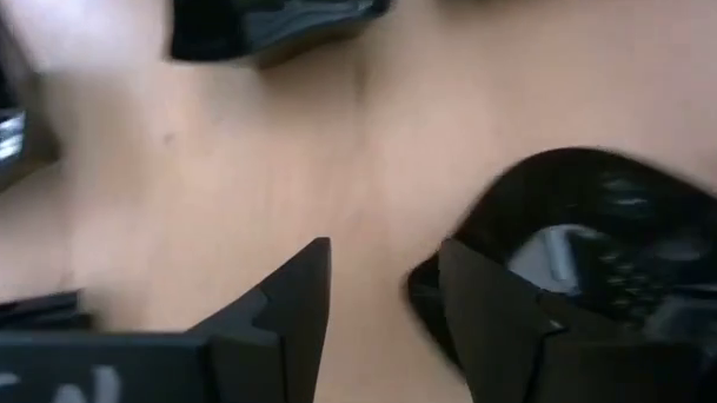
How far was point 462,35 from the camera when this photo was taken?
15.4 cm

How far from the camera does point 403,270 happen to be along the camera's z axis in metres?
0.141

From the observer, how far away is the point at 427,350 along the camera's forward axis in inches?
5.29

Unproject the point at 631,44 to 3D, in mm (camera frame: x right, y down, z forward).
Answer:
(101, -58, 142)

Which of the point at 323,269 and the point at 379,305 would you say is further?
the point at 379,305

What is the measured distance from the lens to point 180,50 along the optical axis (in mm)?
136

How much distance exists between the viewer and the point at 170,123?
17.1cm

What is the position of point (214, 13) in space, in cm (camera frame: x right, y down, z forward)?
(-5.8, -7.6, 15.2)

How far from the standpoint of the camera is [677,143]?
0.436 feet

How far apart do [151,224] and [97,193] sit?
0.110ft

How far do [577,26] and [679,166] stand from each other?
0.063 m

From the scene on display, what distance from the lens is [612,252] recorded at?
4.51 inches

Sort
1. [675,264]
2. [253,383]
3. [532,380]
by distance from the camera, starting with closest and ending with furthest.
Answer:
1. [253,383]
2. [532,380]
3. [675,264]

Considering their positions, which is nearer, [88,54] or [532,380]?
[532,380]

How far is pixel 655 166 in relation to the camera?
133 millimetres

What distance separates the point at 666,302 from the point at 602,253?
0.021 metres

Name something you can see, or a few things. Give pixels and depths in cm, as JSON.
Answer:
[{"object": "rounded plate", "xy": [533, 263], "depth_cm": 11.8}]

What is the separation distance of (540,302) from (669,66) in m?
0.124
